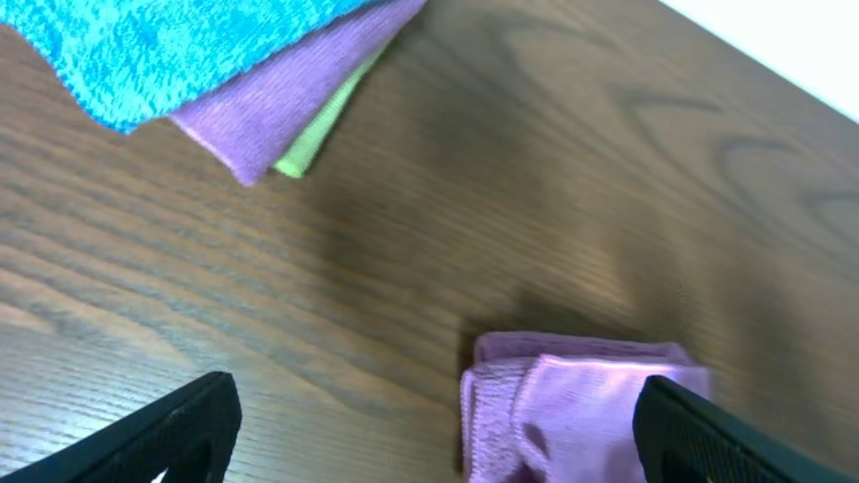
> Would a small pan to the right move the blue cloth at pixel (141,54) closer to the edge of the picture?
Yes
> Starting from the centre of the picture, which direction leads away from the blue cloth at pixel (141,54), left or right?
Right
